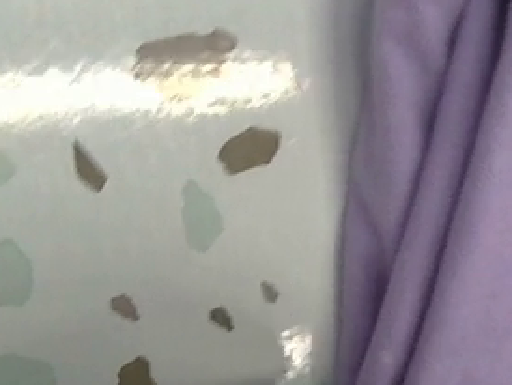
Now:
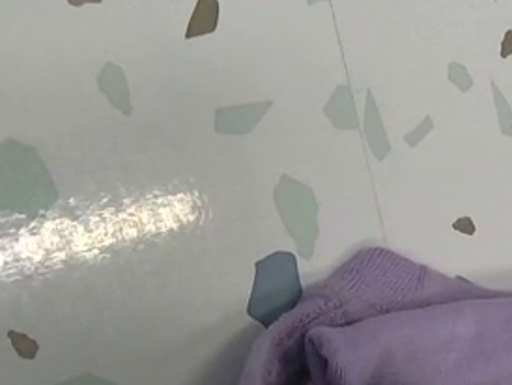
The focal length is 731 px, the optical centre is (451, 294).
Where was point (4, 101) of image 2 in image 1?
out of view
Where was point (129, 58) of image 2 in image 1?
out of view
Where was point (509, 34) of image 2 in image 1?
out of view
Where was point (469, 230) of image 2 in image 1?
out of view
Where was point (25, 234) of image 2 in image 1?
out of view
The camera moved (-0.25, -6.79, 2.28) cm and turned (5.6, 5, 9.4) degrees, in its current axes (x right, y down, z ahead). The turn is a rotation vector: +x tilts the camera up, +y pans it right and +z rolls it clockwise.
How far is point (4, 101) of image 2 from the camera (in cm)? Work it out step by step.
Match in image 1: out of view, so can't triangulate
Estimated depth ≈ 11.1 cm
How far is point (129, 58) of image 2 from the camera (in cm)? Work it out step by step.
Match in image 1: out of view, so can't triangulate
Estimated depth ≈ 12.4 cm
